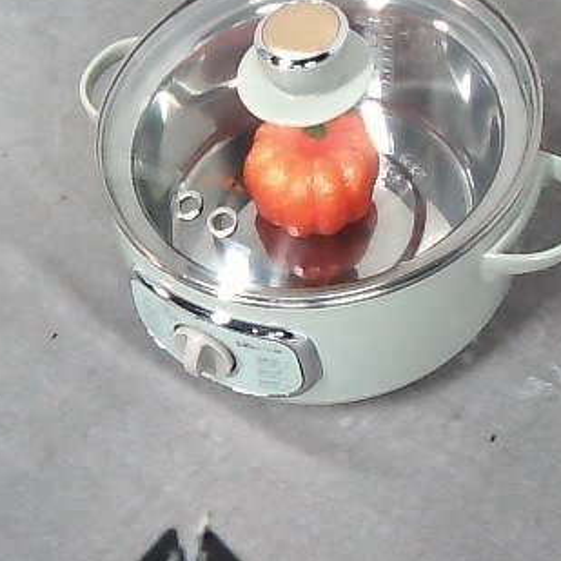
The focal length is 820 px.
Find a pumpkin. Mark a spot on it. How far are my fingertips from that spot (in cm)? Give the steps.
Where the fingertips would meet: at (187, 549), depth ~ 13.4 cm
Pumpkin: at (309, 177), depth ~ 47.0 cm
Forward = object depth - fingertip depth = 47.0 - 13.4 = 33.6 cm
Right of the fingertips ~ 6.9 cm
Down from the fingertips ~ -14.9 cm
Distance = sqrt(forward**2 + right**2 + down**2) = sqrt(33.6**2 + 6.9**2 + (-14.9)**2) = 37.4 cm
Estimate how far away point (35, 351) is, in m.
0.578
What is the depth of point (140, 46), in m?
0.495
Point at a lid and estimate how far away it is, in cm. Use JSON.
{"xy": [289, 44], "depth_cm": 39.9}
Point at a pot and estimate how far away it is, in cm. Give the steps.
Location: (345, 316)
Edges: (133, 269), (537, 76)
Apparent span = sqrt((537 - 133)**2 + (269 - 76)**2) = 448 px
True span ~ 23.5 cm
Depth = focal length * true span / apparent span = 820 * 23.5 / 448 = 43.0 cm
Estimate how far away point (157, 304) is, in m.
0.454
